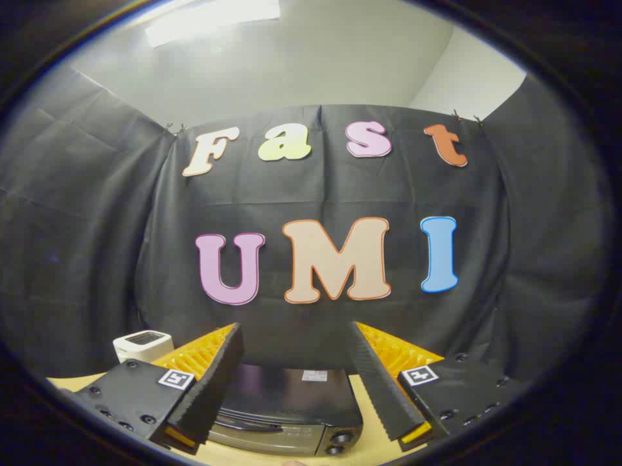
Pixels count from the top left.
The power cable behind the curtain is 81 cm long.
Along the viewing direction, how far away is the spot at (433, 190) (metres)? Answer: ~0.68 metres
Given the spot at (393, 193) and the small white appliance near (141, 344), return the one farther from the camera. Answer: the spot at (393, 193)
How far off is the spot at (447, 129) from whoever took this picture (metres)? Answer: ~0.74 metres
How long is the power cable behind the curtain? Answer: 81 cm
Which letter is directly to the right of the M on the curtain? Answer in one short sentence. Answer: The blue letter I is to the right of the M.
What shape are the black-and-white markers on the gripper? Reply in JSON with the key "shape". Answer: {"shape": "square"}
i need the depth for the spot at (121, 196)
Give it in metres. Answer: ~0.65 metres
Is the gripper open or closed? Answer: It is open.
